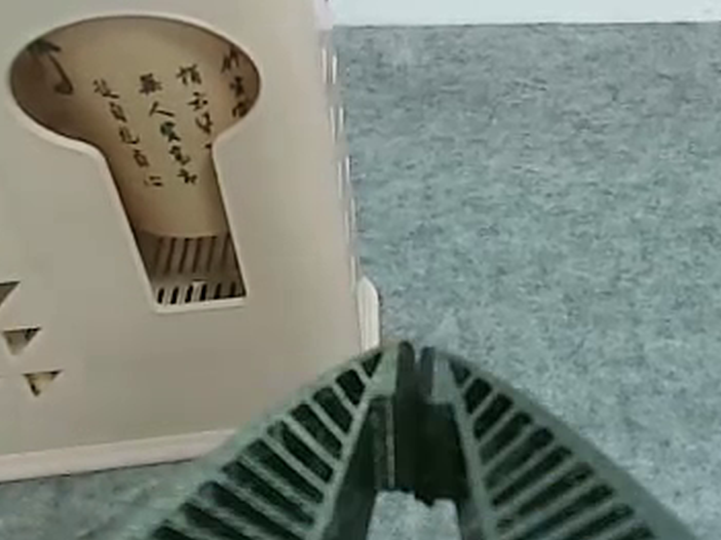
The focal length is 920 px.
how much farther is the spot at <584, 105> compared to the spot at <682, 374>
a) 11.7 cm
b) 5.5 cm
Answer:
a
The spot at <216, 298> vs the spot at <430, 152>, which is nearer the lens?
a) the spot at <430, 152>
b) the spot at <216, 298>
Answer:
b
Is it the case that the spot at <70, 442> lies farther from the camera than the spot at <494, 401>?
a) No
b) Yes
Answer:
b
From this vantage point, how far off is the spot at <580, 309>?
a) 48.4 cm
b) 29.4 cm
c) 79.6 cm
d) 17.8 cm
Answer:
b
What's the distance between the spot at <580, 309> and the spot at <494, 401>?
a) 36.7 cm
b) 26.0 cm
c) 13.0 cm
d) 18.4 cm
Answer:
d
